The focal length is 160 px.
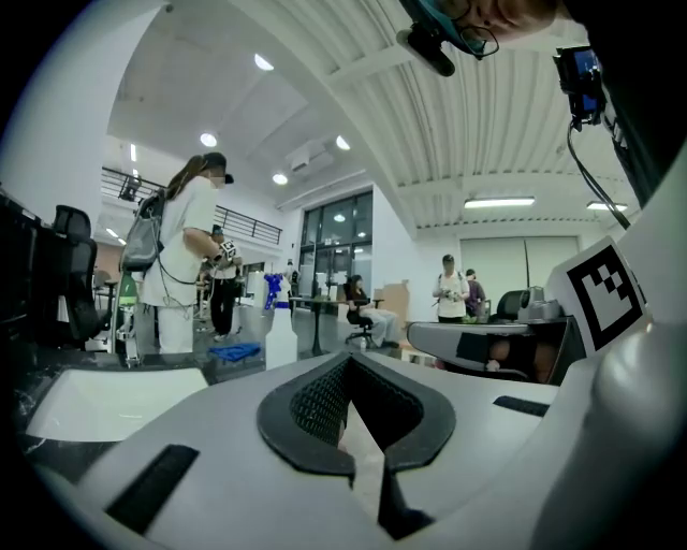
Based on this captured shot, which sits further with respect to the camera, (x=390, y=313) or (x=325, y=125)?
(x=325, y=125)

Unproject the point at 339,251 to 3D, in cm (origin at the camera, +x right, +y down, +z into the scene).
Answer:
(-26.6, -79.0, 589.9)

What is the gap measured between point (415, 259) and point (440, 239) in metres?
0.84

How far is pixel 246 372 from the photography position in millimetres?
415

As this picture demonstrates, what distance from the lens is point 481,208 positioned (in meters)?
2.70

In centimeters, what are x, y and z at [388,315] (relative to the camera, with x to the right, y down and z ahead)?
(61.2, 62.6, 234.3)

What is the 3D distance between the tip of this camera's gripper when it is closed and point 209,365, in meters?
0.59

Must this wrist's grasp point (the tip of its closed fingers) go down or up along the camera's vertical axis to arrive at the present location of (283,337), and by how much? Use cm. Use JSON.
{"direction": "down", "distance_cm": 10.7}

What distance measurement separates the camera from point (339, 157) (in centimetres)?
491.2

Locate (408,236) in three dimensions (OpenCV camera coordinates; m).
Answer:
(1.698, -1.013, 4.277)

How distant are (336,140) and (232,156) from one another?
379.3 centimetres

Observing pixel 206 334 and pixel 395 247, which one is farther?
pixel 395 247

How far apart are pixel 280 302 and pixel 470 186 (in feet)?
9.51

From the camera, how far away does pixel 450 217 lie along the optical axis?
329.9cm

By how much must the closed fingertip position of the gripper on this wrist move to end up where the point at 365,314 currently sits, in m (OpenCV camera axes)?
(0.268, 0.557, 2.262)

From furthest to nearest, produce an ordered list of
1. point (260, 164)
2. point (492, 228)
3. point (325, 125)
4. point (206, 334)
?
point (260, 164) > point (325, 125) > point (492, 228) > point (206, 334)

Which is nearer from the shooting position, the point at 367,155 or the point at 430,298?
the point at 367,155

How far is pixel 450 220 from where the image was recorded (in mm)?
3462

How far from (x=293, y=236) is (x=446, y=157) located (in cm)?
617.3

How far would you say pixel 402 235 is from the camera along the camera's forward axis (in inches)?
172.38

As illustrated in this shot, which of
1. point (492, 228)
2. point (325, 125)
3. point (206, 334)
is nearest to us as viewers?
point (206, 334)

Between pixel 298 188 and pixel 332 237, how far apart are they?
2627 millimetres

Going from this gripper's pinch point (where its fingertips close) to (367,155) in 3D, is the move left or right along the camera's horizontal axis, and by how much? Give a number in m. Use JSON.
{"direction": "right", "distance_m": 0.226}

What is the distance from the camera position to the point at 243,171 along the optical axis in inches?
199.29

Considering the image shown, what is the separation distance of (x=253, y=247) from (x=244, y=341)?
15.634ft

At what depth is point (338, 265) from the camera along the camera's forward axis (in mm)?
5855

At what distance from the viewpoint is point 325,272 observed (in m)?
6.08
